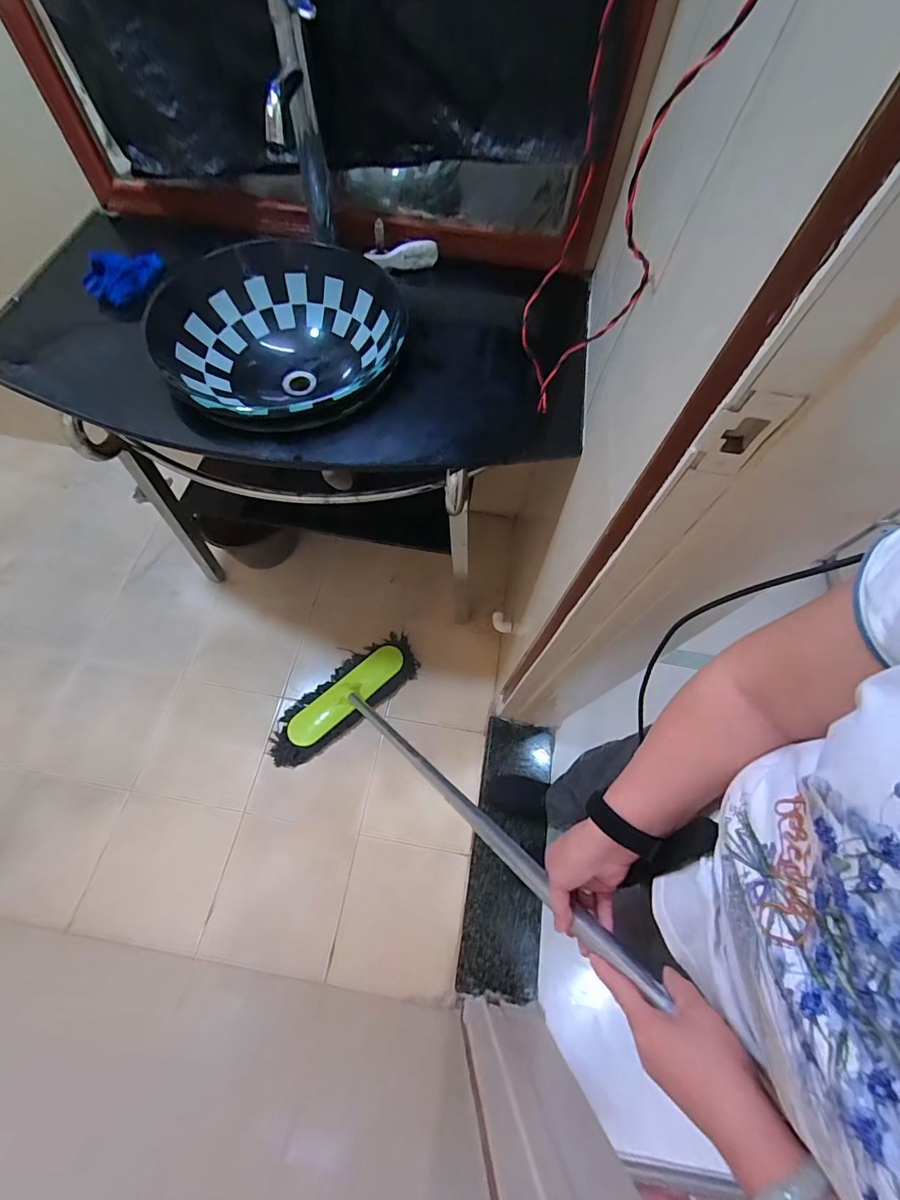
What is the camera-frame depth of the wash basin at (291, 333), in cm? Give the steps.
Edges: (145, 333), (406, 333)
True size across the line of sight ≈ 43.8 cm
Apparent size = 406 - 145 = 261 px
Focal length ≈ 440 px
Distance from the camera = focal length × true size / apparent size = 440 × 43.8 / 261 = 73.8 cm
